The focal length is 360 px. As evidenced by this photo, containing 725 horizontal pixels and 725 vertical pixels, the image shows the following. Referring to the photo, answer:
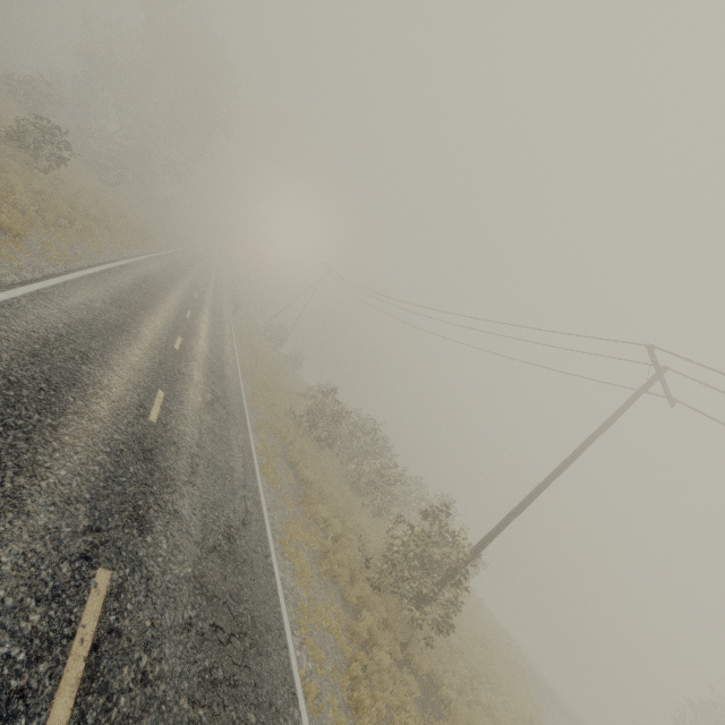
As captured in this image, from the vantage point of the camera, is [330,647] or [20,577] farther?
[330,647]

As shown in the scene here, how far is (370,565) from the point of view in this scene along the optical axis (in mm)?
13195

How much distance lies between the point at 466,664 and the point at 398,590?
4331 millimetres

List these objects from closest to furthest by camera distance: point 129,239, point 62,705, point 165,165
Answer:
point 62,705
point 129,239
point 165,165

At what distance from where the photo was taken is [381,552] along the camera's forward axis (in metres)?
15.1

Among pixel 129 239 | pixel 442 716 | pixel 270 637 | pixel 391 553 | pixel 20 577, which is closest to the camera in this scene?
pixel 20 577

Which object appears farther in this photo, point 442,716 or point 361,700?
point 442,716

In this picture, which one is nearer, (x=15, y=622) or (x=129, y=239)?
(x=15, y=622)

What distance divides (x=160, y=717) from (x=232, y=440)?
7.78 meters

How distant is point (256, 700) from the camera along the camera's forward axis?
4.95m

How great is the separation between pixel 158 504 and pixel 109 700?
9.82ft

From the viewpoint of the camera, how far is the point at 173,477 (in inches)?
283

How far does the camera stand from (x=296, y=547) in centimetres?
967

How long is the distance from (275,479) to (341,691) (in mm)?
6267

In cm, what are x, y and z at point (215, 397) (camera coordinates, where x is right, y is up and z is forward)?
(-521, -123, 1288)

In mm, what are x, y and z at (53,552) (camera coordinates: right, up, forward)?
(-3579, -2200, 4203)

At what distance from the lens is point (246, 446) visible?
11820 millimetres

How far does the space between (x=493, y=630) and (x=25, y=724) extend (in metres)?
23.6

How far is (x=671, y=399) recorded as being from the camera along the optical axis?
12.7 metres
